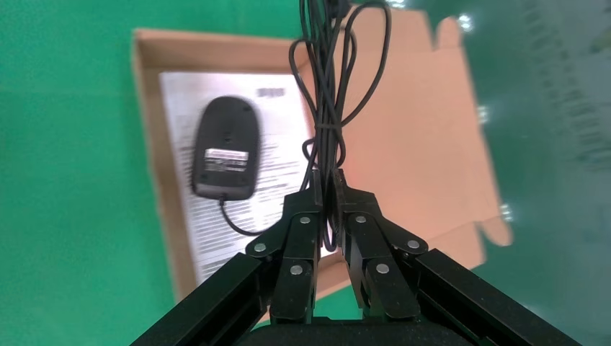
If I flick the box seen at (416,161) sideways toward whichever left-or-right border of the image is closest, does it go right or left? -> right
If a spotlight crossed the photo starting at the right edge, would it light the box seen at (416,161) before or after lighting the centre? -> before
